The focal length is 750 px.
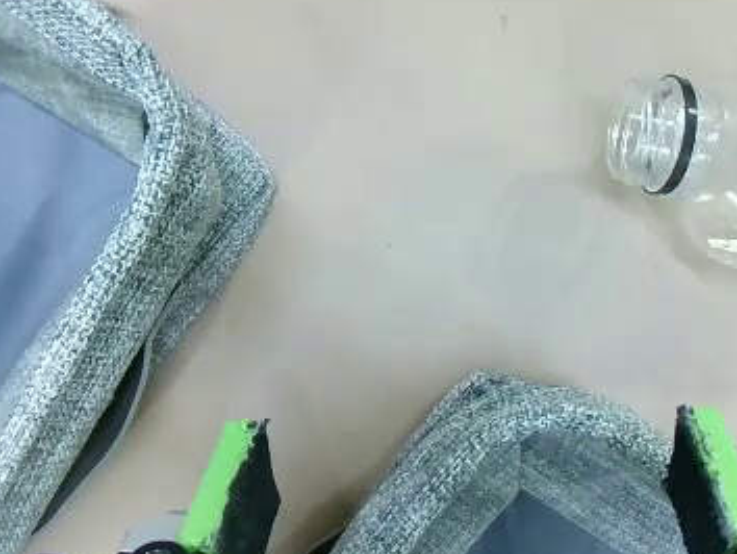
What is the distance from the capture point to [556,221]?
0.902 ft

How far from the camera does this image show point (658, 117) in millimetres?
279

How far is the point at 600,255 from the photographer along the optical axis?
0.28 meters

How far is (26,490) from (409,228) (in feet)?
0.52

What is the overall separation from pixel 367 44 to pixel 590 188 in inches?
3.99

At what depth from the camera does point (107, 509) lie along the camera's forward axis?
26.0 cm

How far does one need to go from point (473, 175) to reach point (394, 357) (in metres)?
0.07

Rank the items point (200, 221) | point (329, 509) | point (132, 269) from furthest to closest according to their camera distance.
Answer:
point (329, 509), point (200, 221), point (132, 269)

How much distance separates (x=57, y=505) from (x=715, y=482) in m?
0.23

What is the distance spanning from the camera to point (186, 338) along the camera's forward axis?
265mm

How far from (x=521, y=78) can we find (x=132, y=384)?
180mm

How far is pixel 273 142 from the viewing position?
0.27 metres

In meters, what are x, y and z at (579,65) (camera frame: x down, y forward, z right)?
(-0.083, 0.280, 0.083)

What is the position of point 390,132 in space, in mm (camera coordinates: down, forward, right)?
(-53, 274, 8)

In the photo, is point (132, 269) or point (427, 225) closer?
point (132, 269)

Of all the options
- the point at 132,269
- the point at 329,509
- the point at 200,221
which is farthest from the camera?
the point at 329,509

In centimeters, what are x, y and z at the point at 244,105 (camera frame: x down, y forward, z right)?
(-6.3, 27.3, -4.7)

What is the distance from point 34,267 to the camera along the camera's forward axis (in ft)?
0.84

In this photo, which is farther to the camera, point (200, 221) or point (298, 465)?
point (298, 465)

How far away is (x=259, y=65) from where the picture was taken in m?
0.27

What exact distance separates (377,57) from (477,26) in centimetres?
4.2

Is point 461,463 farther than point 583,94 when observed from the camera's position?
No

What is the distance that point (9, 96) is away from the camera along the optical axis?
260 mm
